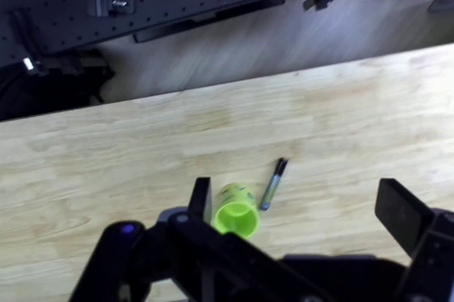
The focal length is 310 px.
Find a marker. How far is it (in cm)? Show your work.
Location: (273, 185)
Edges: (262, 210), (284, 157)
Size in the image = √((284 − 262)² + (210 − 157)²) = 57 px
True size ≈ 12.8 cm
Depth = focal length × true size / size in the image = 310 × 12.8 / 57 = 69.6 cm
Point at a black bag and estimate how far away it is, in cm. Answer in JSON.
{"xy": [43, 85], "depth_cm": 92.0}
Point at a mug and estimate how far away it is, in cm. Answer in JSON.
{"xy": [236, 218], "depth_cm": 67.9}
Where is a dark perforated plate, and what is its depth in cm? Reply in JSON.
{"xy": [64, 25], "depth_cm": 49.8}
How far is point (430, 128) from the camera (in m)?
0.639
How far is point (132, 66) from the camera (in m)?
1.288
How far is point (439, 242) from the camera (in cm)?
9.4
